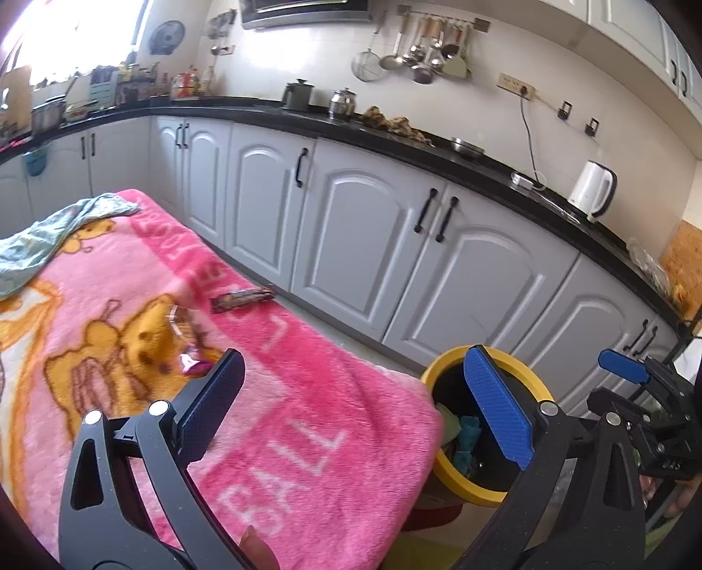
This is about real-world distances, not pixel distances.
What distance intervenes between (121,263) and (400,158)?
24.74 inches

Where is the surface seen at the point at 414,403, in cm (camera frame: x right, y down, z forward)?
(6.4, 12.6, 24.8)

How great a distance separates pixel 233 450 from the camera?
0.17 metres

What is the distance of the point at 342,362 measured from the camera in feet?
0.88

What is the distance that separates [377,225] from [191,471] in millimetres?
704

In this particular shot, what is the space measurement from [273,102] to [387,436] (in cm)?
157.9

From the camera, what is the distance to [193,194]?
3.630ft

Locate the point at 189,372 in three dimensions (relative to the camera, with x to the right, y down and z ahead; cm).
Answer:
(-14.7, 8.6, 20.4)

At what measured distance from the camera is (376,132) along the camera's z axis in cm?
72.1

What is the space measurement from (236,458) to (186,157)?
132.3 centimetres

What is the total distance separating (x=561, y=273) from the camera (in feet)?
1.77

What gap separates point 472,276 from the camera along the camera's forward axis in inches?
26.59

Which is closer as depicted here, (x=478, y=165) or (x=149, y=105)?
(x=478, y=165)

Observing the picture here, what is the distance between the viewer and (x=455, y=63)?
77.1 centimetres

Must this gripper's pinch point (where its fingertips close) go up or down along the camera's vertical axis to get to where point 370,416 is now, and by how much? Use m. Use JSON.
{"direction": "down", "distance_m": 0.093}

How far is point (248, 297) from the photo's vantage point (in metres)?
0.30

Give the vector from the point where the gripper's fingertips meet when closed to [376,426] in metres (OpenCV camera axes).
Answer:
(0.023, 0.100, 0.090)

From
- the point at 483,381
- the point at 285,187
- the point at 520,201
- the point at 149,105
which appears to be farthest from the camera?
the point at 149,105

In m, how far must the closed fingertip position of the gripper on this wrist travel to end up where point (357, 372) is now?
0.15

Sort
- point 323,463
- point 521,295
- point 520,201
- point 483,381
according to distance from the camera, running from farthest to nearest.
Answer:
1. point 521,295
2. point 520,201
3. point 323,463
4. point 483,381

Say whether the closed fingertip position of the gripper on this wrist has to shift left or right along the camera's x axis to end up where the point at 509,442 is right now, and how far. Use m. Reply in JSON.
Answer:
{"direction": "right", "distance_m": 0.053}

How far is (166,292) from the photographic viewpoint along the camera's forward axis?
0.27 metres

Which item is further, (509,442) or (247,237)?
(247,237)

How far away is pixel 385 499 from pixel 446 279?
2.063ft

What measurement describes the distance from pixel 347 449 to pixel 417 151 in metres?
0.62

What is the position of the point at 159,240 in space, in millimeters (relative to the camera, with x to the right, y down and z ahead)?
(-312, -62, 358)

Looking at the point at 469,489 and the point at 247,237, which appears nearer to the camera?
the point at 469,489
